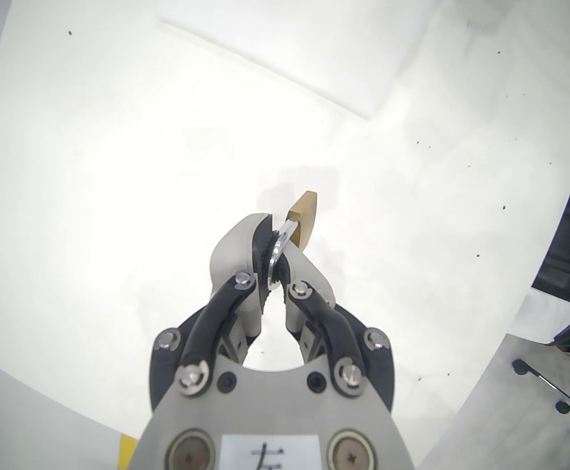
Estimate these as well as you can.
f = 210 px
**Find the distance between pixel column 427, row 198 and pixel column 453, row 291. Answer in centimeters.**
9.9 cm

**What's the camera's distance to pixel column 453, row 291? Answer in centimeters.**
20.3 cm

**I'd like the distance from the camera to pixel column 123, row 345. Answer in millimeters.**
229 mm

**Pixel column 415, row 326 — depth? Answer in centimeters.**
21.2 cm

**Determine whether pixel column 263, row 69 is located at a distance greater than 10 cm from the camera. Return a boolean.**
true

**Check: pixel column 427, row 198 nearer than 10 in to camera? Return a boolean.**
true

